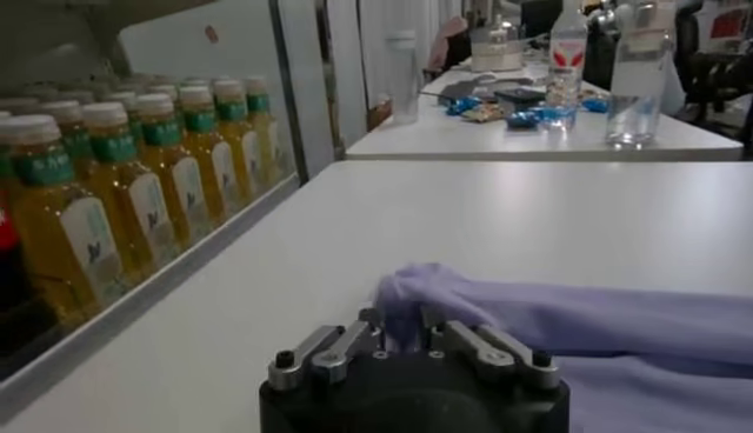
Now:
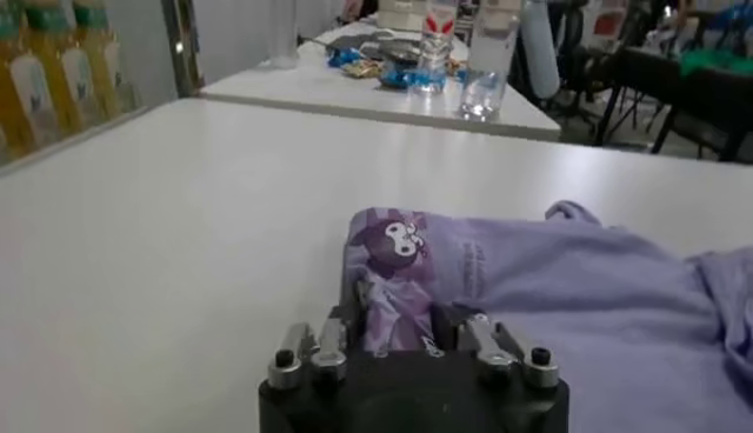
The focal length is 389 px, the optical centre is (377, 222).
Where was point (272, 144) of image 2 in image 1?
[433, 193]
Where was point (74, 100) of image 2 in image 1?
[248, 174]
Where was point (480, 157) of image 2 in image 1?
[654, 185]
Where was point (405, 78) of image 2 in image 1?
[534, 116]
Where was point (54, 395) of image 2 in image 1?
out of view
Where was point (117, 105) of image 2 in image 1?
[276, 174]
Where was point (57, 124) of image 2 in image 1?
[238, 195]
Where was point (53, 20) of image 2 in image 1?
[237, 110]
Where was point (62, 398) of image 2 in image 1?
out of view
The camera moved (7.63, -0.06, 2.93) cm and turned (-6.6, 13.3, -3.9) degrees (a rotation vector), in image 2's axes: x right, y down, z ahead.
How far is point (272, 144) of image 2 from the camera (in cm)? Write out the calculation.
Match in image 1: (433, 193)
Lens distortion: small
With the camera's turn undone = (433, 193) rotated by (6.6, -13.3, 3.9) degrees = (346, 148)
Shift in x = 346 - 272 = 74 px
Pixels from centre = 346 - 377 = -31 px
Depth = (focal length * move right - pixels from centre * move ahead) / shift = (389 * 7.63 - (-31) * 2.93) / 74 = (2968.07 - (-90.83)) / 74 = 3058.9 / 74 = 41.3 cm
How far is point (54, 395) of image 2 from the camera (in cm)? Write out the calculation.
Match in image 1: out of view, so can't triangulate
Estimated depth: about 17.2 cm
